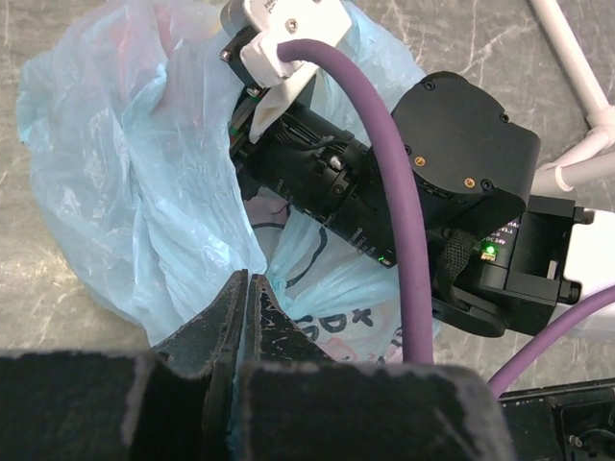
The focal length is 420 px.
Taking 10 centimetres as the threshold, is the spot at pixel column 47, row 305 beyond it from the camera?
A: No
B: Yes
-> B: Yes
What distance separates the plastic bag at column 132, row 163 from the camera?
A: 22.1 centimetres
B: 33.1 centimetres
-> A: 22.1 centimetres
The spot at pixel column 62, row 369 and the spot at pixel column 298, row 202: which is further from the camera?
A: the spot at pixel column 298, row 202
B: the spot at pixel column 62, row 369
-> A: the spot at pixel column 298, row 202
Looking from the camera, how much further away is the spot at pixel column 392, row 61 than the spot at pixel column 443, row 425?
A: 120.3 centimetres
B: 25.1 centimetres
C: 11.4 centimetres
D: 54.9 centimetres
-> B: 25.1 centimetres
distance camera the spot at pixel column 467, row 121
A: 33.4 centimetres
B: 18.2 centimetres
-> B: 18.2 centimetres
Please compute the straight-line distance between the spot at pixel column 569, row 120 and the plastic bag at column 132, row 163.
A: 118.0 centimetres
B: 63.5 centimetres
-> B: 63.5 centimetres
Does the spot at pixel column 569, row 120 lie beyond 40 centimetres of the camera?
A: No
B: Yes
-> B: Yes
